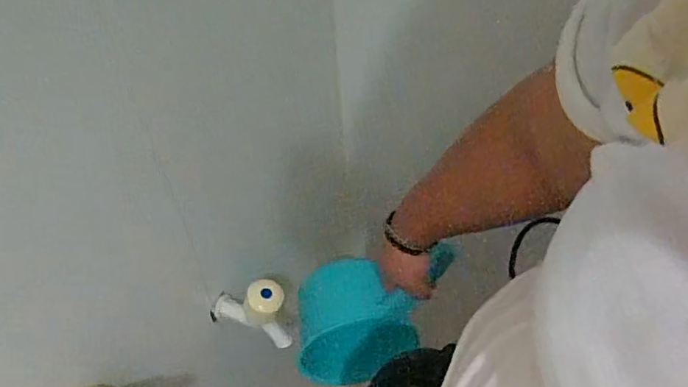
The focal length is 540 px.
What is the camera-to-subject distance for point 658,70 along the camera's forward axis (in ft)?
0.580

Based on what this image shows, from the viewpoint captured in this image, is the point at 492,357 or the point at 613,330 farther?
the point at 492,357

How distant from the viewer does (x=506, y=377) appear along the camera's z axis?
29.8 centimetres

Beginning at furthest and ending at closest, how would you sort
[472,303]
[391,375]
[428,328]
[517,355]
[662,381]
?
[428,328] → [472,303] → [391,375] → [517,355] → [662,381]

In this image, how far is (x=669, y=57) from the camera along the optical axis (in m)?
0.177

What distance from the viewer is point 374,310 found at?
63.4 centimetres

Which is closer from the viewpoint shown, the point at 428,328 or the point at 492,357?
the point at 492,357

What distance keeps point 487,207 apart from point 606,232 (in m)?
0.286

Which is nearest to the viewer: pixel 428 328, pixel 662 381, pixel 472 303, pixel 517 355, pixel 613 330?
pixel 662 381

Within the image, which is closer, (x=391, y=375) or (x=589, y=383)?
(x=589, y=383)

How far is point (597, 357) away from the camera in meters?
0.183

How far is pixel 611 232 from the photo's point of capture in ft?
0.627

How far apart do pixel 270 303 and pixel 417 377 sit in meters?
0.178

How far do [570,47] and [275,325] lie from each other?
43.0 centimetres

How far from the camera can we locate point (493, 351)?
324 millimetres

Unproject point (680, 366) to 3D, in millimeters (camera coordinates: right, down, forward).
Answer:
(95, 49, 153)

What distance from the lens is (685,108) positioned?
16.9 cm

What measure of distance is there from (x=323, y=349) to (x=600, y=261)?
1.624 feet

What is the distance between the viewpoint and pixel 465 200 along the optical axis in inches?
19.04

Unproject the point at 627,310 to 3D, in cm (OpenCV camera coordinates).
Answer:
(9.2, 3.8, 17.5)

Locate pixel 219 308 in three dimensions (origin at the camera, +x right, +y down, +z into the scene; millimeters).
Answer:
(-144, 133, 621)

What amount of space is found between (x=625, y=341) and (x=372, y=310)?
475mm

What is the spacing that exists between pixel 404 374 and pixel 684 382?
332mm
